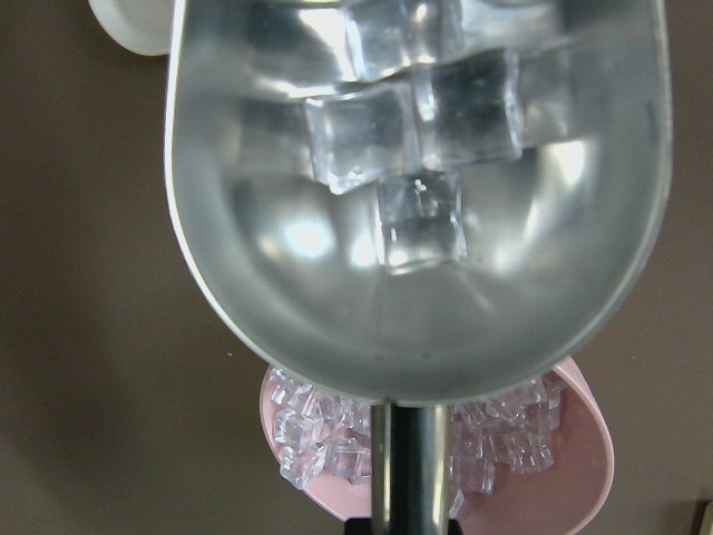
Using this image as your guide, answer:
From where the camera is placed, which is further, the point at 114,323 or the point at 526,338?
the point at 114,323

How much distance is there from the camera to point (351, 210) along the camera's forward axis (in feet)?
0.46

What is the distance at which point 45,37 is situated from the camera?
341 mm

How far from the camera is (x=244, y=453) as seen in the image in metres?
0.50

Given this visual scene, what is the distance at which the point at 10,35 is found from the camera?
34.7 centimetres

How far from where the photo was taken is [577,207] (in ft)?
0.45

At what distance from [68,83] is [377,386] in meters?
0.35

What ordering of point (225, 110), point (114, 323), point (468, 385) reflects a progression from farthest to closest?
point (114, 323) > point (225, 110) > point (468, 385)

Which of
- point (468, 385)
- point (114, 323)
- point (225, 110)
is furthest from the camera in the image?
point (114, 323)

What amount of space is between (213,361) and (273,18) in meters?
0.36

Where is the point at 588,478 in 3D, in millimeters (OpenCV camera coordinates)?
(129, 119, 287)

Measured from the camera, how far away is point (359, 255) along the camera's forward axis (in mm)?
141

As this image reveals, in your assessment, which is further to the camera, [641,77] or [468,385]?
[641,77]

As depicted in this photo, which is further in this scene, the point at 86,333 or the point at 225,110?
the point at 86,333

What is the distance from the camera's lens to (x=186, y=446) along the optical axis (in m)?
0.52

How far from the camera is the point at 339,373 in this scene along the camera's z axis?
0.12 m

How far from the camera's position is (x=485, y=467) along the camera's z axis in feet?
1.15

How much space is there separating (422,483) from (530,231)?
76 mm

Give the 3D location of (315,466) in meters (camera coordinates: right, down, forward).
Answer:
(-0.028, 0.135, 0.348)

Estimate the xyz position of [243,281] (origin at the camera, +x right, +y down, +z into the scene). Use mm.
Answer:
(-29, 4, 133)

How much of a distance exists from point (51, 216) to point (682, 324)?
0.47 m

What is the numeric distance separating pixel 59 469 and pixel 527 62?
2.248 ft

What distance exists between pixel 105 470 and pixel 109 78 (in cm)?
44.7
